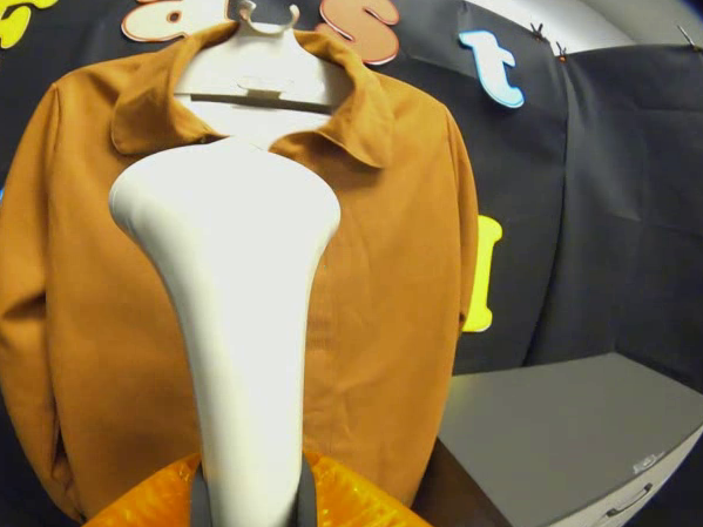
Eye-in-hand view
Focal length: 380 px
Q1. The grey cabinet at pixel column 554, row 439 — depth in cm?
A1. 33.5 cm

Q2. How far does the jacket at pixel column 85, row 322 lie from the point of view of this shot in cm?
A2. 22.4 cm

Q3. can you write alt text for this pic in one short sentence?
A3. a white tool held up in front of an orange-brown collared garment, with colorful letters on a black backdrop behind.

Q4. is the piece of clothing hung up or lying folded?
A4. hung up on a hanger

Q5. Based on this photo, what's the distance between the grey cabinet at pixel column 554, row 439 and the collar at pixel column 155, row 106 in cm?
A5. 50.9 cm

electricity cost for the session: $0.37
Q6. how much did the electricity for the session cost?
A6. $0.37

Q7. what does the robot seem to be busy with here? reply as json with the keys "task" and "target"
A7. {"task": "working on a hanging garment with a white handheld tool, possibly steaming it", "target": "orange-brown garment"}

